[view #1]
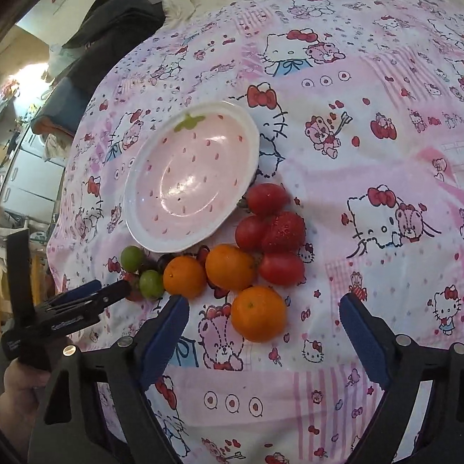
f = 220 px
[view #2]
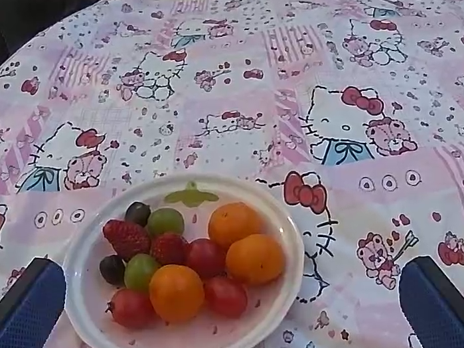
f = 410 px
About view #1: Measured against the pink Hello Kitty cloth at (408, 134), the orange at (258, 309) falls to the left in the image.
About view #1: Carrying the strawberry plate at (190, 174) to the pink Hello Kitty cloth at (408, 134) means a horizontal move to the right in the frame.
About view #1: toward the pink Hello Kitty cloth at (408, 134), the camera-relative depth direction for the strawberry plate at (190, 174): closer
